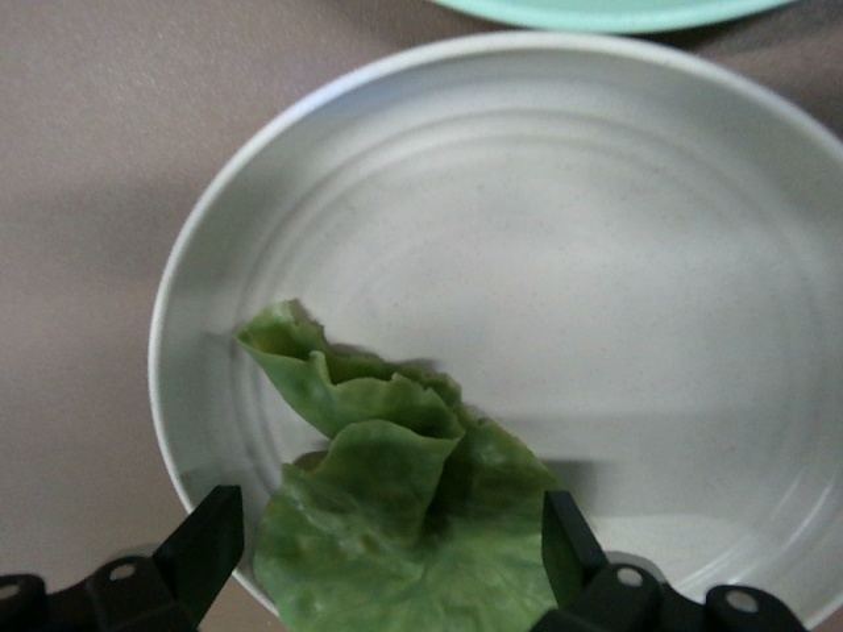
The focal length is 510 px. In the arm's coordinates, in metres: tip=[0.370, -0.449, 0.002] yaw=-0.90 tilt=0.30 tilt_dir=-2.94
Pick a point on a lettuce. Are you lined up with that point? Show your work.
Lettuce: at (395, 514)
Spot straight below the gripper: (393, 514)
Error right in the image ≈ 0.004 m
Error up in the image ≈ 0.013 m
Image right, in the arm's axes = (cos(yaw), sin(yaw)) = (cos(-0.90), sin(-0.90)) = (0.622, -0.783)
Image up, in the arm's axes = (-sin(yaw), cos(yaw)) = (0.783, 0.622)
Move = error right × image right + error up × image up = 0.004 × (0.622, -0.783) + 0.013 × (0.783, 0.622) = (0.013, 0.005) m
Goal = tip + move = (0.370, -0.449) + (0.013, 0.005) = (0.383, -0.444) m
Distance to move = √(0.013² + 0.005²) = 0.014 m
Lined up (within 0.02 m)? 0.014 < 0.02, so yes
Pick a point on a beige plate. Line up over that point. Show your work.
Beige plate: at (593, 263)
Spot straight below the gripper: (393, 514)
Error right in the image ≈ 0.056 m
Error up in the image ≈ 0.083 m
Image right, in the arm's axes = (cos(yaw), sin(yaw)) = (cos(-0.90), sin(-0.90)) = (0.622, -0.783)
Image up, in the arm's axes = (-sin(yaw), cos(yaw)) = (0.783, 0.622)
Move = error right × image right + error up × image up = 0.056 × (0.622, -0.783) + 0.083 × (0.783, 0.622) = (0.100, 0.008) m
Goal = tip + move = (0.370, -0.449) + (0.100, 0.008) = (0.470, -0.441) m
Distance to move = √(0.100² + 0.008²) = 0.100 m
Lined up before the move (within 0.02 m)? 0.100 ≥ 0.02, so no
